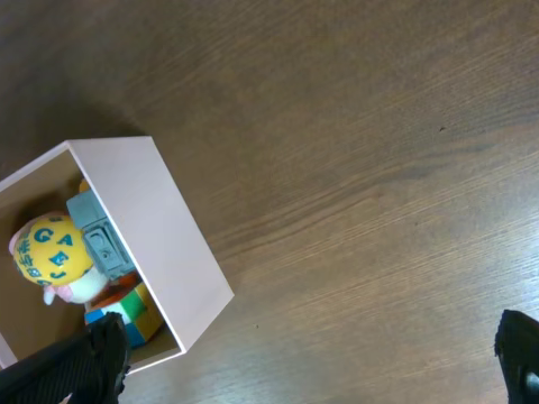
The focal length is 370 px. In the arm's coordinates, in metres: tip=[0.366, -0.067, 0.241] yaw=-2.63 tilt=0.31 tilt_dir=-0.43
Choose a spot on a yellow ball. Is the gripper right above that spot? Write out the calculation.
Yellow ball: at (51, 256)
Spot straight below the gripper: (355, 191)
Offset right in the image ≈ -0.260 m
Offset up in the image ≈ -0.053 m
Image right, in the arm's axes = (cos(yaw), sin(yaw)) = (cos(-2.63), sin(-2.63)) = (-0.872, -0.490)
Image up, in the arm's axes = (-sin(yaw), cos(yaw)) = (0.490, -0.872)
Move = offset right · image right + offset up · image up = -0.260 · (-0.872, -0.490) + (-0.053) · (0.490, -0.872) = (0.201, 0.174) m
New position = tip + move = (0.366, -0.067) + (0.201, 0.174) = (0.567, 0.107) m
Distance to move = √(0.201² + 0.174²) = 0.266 m
Lined up (within 0.02 m)? 0.266 ≥ 0.02, so no
